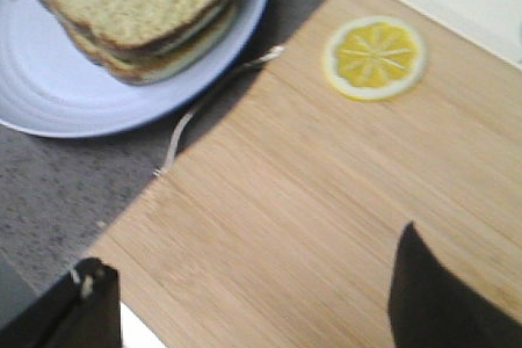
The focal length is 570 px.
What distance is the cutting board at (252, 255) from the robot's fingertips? Something like 19.0 cm.
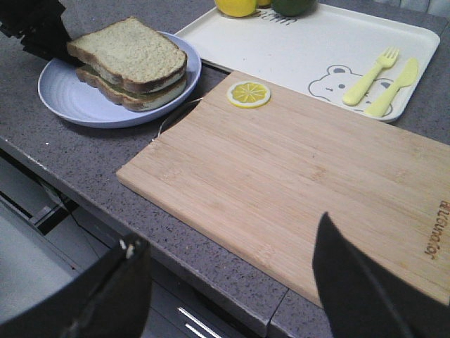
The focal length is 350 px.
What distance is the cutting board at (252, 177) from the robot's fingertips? Something like 25.5 cm.
